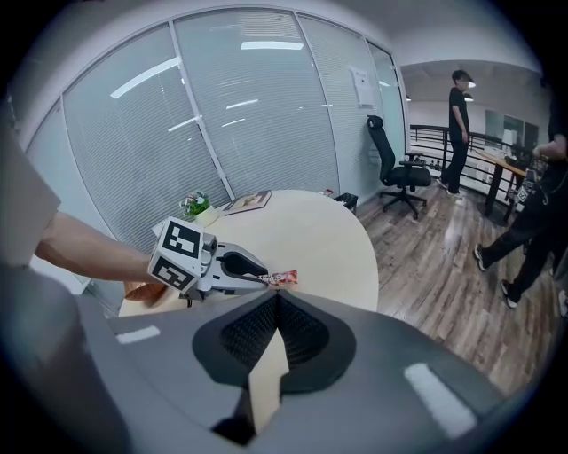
The camera sees the surface at (388, 134) at a depth of 141.0 centimetres.
Measured from the camera, the surface at (342, 124) sits behind the surface at (177, 231) by 93.5 centimetres.
Weighing the snack bar at (279, 278) against the surface at (177, 244) for camera distance, the nearer is the surface at (177, 244).
The 3D distance between the surface at (196, 117) and the snack bar at (279, 278) comes to 107.2 centimetres.
As far as I can tell, the surface at (196, 117) is 64.9 centimetres from the camera.
Between the surface at (296, 211) and the surface at (312, 143), the one that comes first in depth is the surface at (296, 211).
